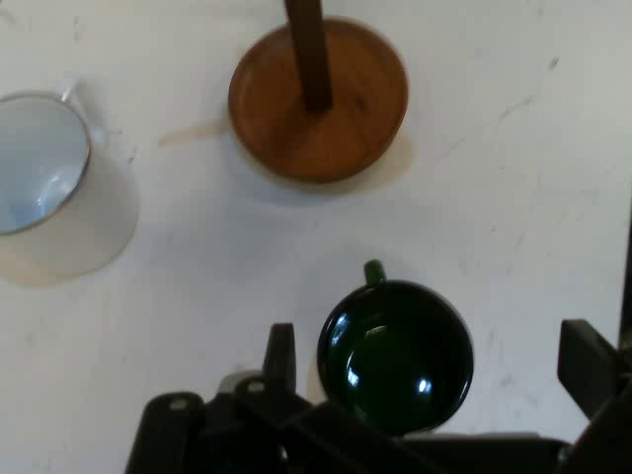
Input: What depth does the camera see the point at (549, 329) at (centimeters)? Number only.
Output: 42.2
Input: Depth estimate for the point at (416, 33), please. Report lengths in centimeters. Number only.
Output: 52.1
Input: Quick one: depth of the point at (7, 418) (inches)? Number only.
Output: 17.6
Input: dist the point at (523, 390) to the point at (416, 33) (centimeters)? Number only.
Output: 30.7
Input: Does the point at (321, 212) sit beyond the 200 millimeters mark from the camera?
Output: Yes.
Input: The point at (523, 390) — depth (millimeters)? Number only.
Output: 410
